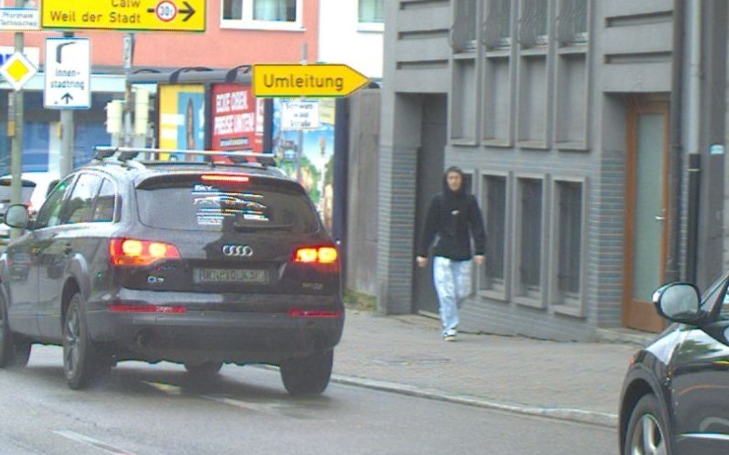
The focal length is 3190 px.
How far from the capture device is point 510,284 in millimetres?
34190

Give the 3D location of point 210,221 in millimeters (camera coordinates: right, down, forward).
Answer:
(-1095, -44, 22720)

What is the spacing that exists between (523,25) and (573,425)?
1335 cm

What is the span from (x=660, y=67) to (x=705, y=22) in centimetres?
152

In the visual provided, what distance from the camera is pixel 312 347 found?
22.6 meters

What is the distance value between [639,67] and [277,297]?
891 cm

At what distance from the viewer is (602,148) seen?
31116 mm

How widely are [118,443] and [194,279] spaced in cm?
430

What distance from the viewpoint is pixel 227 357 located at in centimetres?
2264

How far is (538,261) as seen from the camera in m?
33.2

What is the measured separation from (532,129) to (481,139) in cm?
166

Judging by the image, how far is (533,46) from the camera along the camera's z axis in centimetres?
3357

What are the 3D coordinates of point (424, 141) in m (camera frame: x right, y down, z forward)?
(0.71, -1.01, 37.92)

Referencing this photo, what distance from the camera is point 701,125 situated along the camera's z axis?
28499mm

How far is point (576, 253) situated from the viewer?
3198 cm

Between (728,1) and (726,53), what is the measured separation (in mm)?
448

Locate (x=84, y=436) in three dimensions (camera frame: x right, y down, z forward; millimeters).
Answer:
(-1638, 1221, 18580)

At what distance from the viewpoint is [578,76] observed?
31950 millimetres
